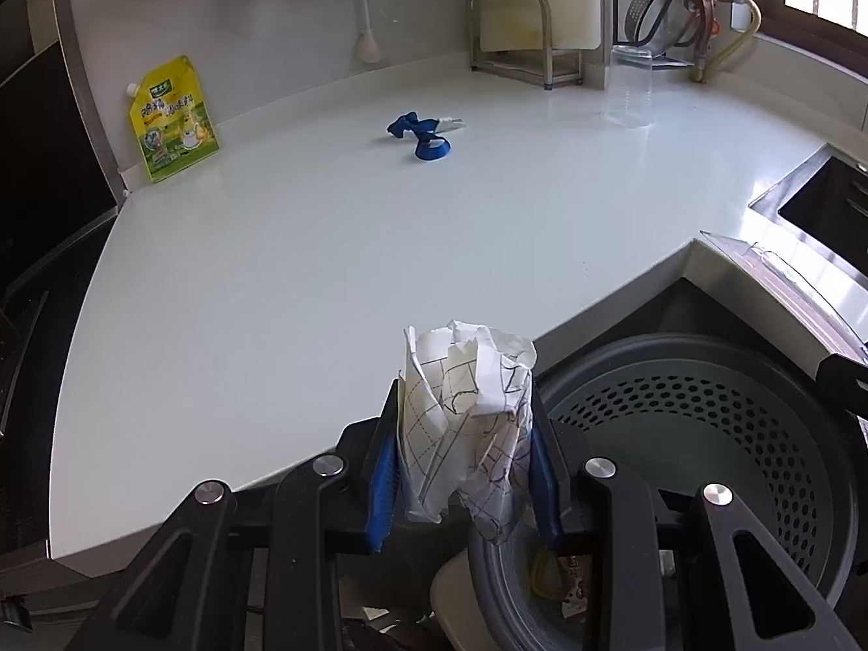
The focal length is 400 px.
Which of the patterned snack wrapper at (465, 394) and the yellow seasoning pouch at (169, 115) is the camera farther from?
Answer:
The yellow seasoning pouch.
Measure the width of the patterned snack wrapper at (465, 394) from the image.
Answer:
Around 3.2 cm.
